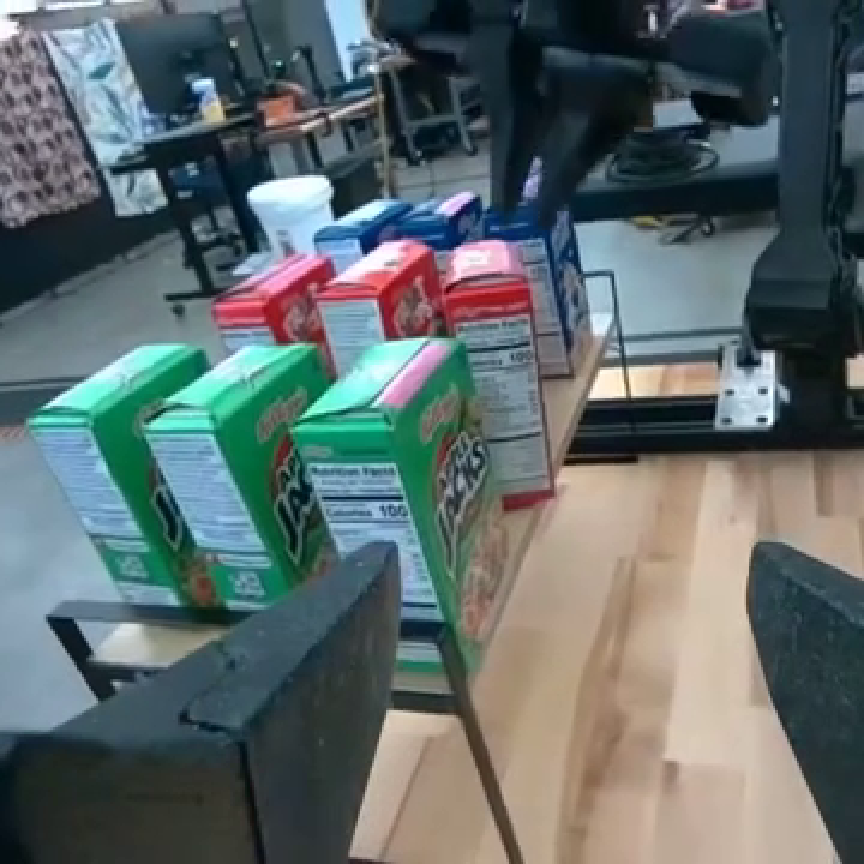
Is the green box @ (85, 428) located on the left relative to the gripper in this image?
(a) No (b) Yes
(b)
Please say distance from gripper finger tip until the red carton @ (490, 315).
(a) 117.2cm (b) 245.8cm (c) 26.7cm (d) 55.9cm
(c)
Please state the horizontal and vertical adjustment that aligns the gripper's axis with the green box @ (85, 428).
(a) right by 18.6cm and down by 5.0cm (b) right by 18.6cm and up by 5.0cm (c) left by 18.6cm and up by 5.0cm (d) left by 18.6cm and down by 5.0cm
(d)
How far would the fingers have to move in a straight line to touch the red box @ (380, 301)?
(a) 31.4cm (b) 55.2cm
(a)
